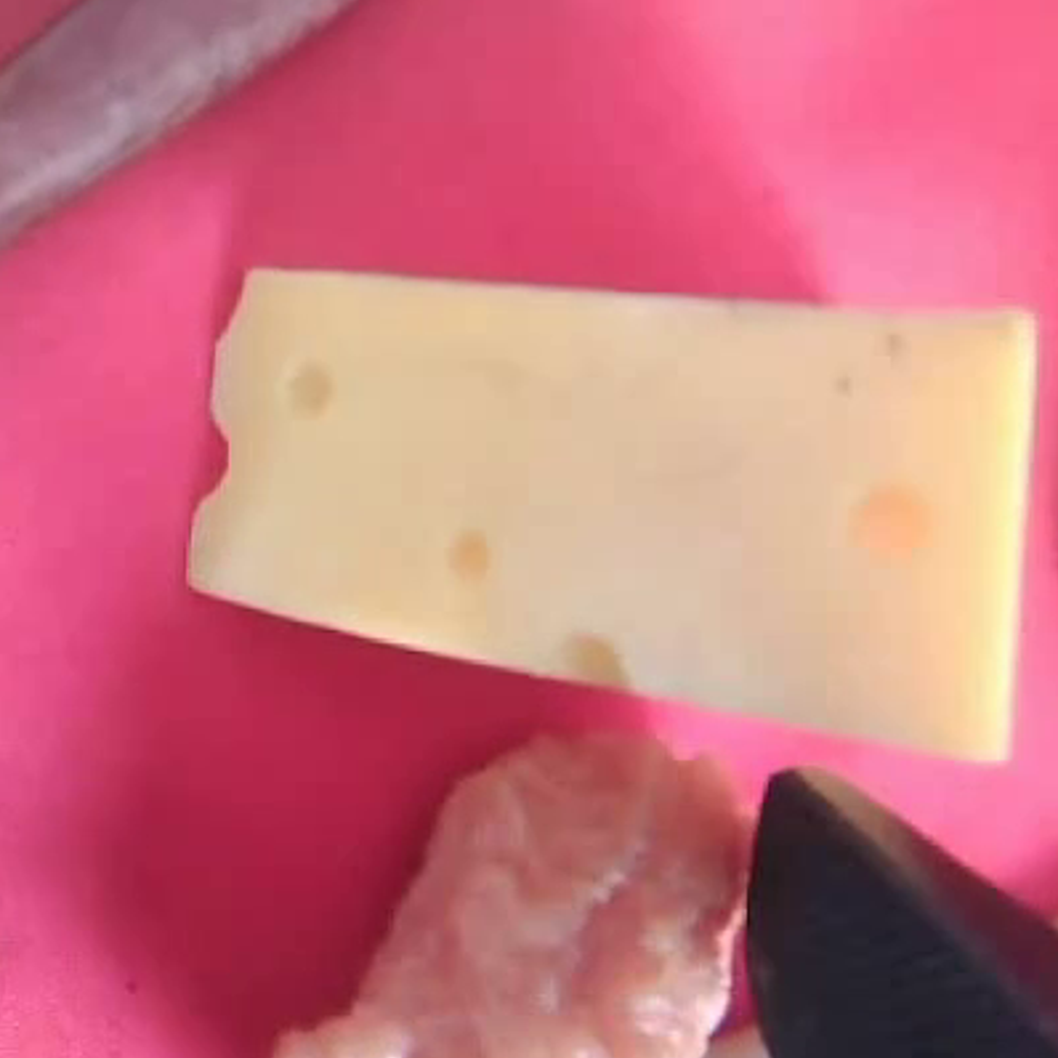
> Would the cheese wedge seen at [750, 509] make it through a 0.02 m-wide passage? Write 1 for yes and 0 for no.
0
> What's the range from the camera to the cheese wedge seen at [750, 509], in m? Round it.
0.10 m or so.
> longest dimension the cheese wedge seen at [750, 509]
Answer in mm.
Approximately 68 mm.
